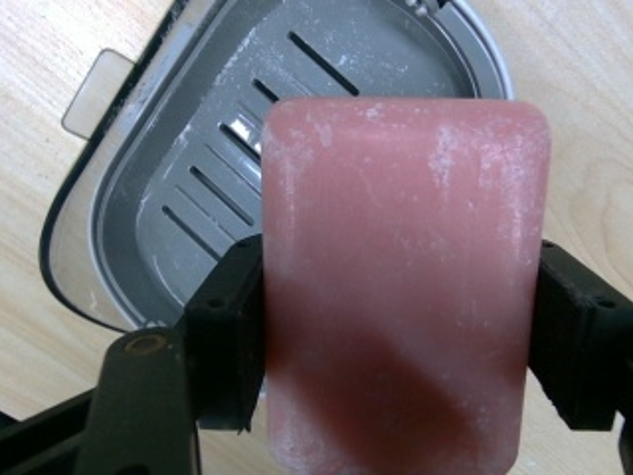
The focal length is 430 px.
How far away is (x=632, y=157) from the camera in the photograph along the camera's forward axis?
152 mm

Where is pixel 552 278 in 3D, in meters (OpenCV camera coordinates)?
(0.044, 0.008, 0.076)

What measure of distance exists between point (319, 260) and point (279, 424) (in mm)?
35

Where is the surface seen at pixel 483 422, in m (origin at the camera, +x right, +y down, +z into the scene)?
(0.032, 0.035, 0.079)

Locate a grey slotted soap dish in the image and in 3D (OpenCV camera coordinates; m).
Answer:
(180,167), at (-0.041, -0.021, 0.135)

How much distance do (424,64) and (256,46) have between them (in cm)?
4.7

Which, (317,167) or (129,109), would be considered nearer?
(317,167)

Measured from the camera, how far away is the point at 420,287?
0.248 feet

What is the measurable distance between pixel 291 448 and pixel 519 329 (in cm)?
5.0

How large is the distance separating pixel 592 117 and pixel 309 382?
0.141 meters

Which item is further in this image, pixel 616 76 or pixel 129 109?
pixel 616 76

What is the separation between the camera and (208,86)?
125mm

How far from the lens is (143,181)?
0.135m

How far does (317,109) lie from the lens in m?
0.074

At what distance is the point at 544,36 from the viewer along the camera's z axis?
13.9 centimetres

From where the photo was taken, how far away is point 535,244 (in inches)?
2.91

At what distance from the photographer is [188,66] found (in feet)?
0.383

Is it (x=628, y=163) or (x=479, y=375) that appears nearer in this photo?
(x=479, y=375)
